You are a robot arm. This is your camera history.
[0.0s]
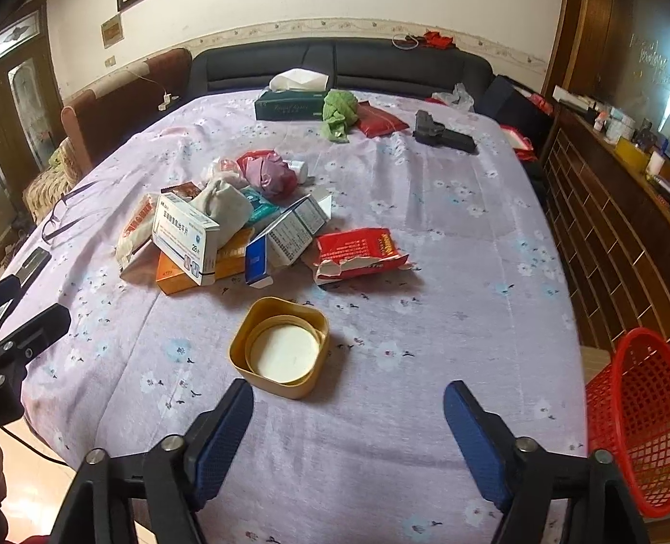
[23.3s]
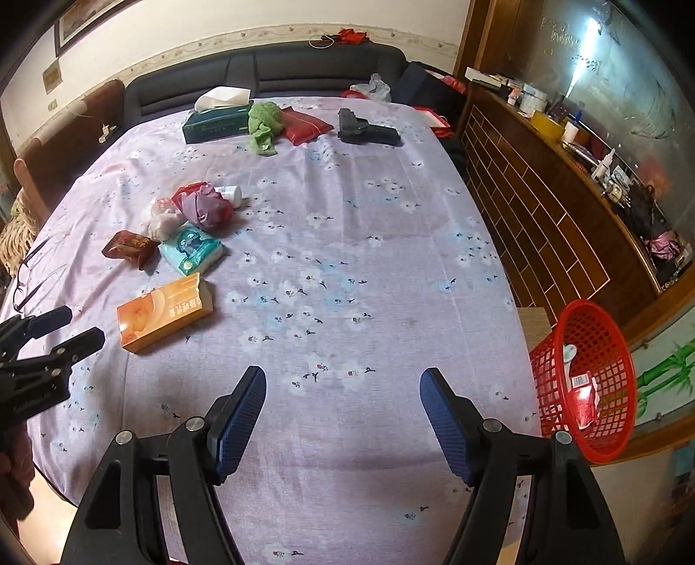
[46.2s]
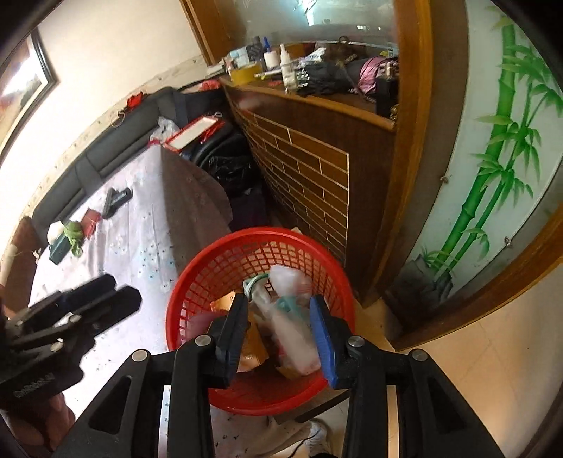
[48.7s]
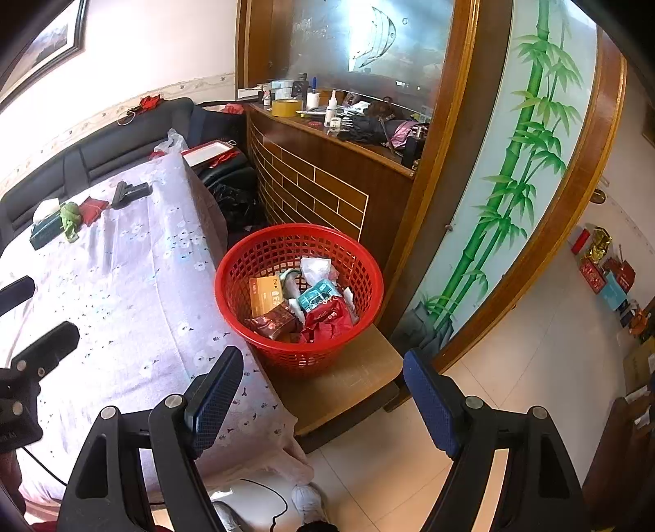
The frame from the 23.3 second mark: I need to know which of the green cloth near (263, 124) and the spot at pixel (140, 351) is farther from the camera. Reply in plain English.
Of the green cloth near (263, 124) and the spot at pixel (140, 351), the more remote from the camera is the green cloth near (263, 124).
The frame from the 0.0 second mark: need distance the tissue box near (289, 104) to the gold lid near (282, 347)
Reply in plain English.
The distance of the tissue box near (289, 104) from the gold lid near (282, 347) is about 48.4 centimetres.
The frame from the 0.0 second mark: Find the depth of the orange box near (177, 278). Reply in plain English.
The camera is separated from the orange box near (177, 278) by 24.7 centimetres.
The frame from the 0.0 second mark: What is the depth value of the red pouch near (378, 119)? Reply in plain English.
In camera coordinates, the red pouch near (378, 119) has a depth of 49.3 centimetres.
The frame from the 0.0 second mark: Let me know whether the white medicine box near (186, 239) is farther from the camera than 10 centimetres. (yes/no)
yes
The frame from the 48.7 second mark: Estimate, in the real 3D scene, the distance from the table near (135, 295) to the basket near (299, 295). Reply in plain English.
A string stretched from the table near (135, 295) to the basket near (299, 295) would measure 26.1 centimetres.
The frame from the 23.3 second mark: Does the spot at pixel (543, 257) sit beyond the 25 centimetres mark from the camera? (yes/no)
yes
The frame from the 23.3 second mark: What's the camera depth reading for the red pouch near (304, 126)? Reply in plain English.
The red pouch near (304, 126) lies at roughly 41.4 centimetres from the camera.
